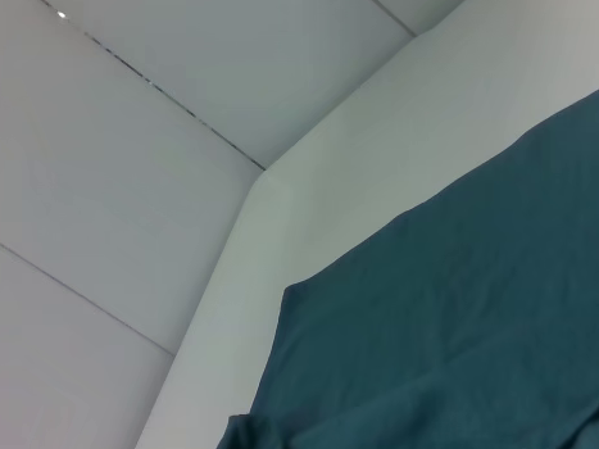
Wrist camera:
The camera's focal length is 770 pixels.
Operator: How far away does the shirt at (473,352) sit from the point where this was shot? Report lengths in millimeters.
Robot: I'd estimate 494 millimeters.
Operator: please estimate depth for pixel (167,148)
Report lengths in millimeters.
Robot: Depth: 1167 millimeters.
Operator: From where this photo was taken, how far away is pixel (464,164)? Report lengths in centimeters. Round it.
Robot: I'd estimate 67 centimeters.
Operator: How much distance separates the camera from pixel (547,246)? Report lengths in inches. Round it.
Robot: Depth: 20 inches.
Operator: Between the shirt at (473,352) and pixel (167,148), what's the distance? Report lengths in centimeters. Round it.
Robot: Just about 77 centimeters.
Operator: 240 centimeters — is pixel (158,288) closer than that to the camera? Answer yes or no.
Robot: yes
